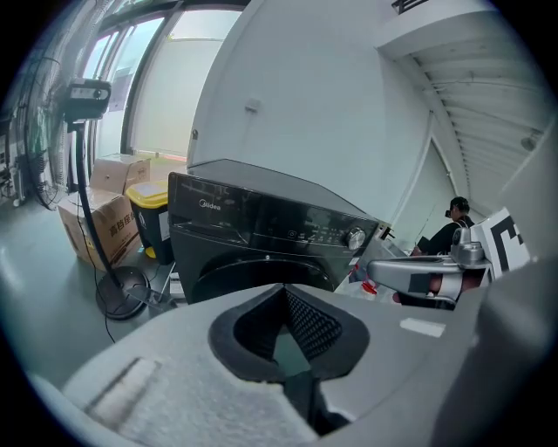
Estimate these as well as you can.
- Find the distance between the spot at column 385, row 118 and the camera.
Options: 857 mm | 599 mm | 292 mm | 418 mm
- 857 mm
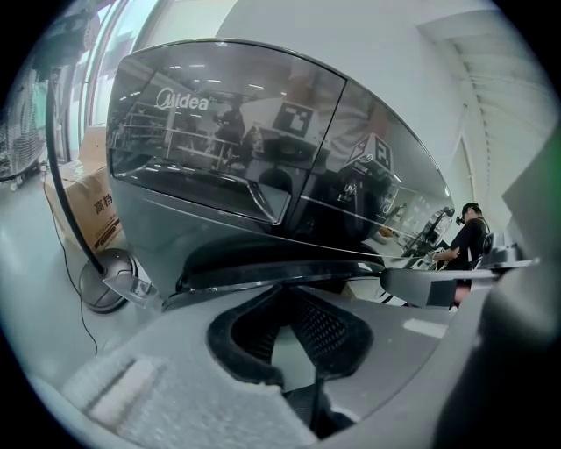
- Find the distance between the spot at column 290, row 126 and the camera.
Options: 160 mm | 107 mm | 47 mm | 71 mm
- 71 mm
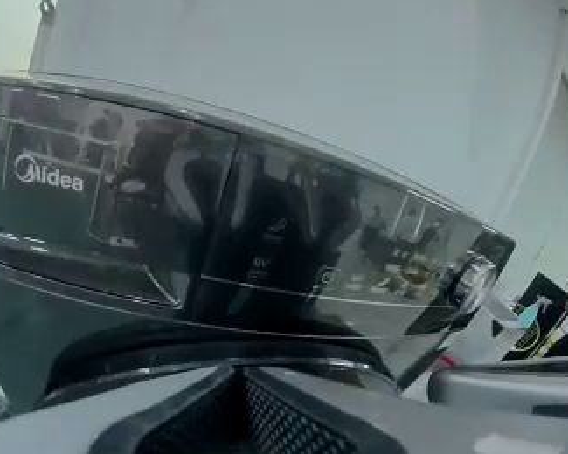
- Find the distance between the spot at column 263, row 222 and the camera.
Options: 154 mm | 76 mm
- 154 mm
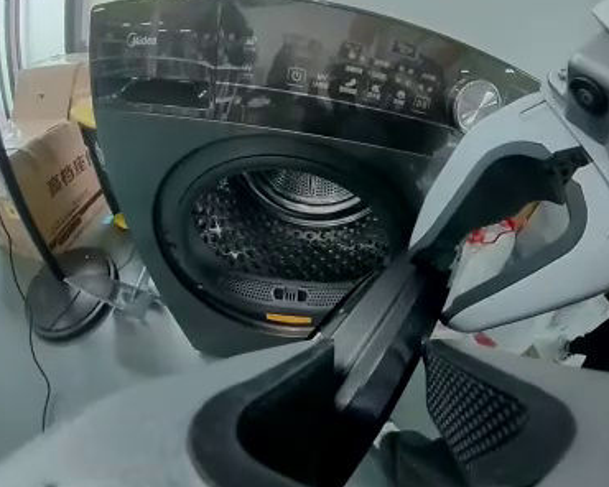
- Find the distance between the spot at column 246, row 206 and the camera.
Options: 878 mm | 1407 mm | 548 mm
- 548 mm
